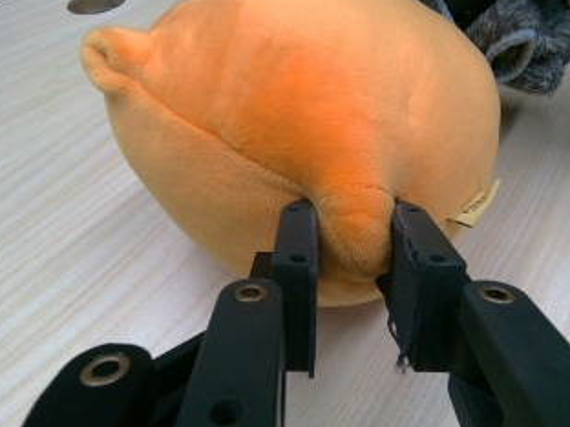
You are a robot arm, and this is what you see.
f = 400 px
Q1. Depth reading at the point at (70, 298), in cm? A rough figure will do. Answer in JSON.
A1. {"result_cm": 17}

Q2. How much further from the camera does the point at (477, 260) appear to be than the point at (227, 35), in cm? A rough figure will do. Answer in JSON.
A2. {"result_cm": 8}

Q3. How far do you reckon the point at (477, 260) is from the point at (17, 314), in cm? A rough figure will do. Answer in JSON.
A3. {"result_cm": 19}

